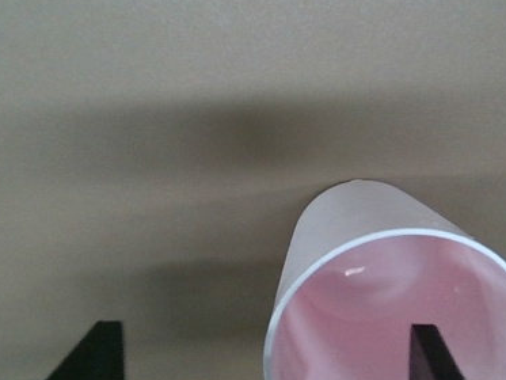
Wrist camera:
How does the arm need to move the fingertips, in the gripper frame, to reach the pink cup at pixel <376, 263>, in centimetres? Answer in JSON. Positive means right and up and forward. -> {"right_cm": 4.2, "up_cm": 0.6, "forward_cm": 5.6}
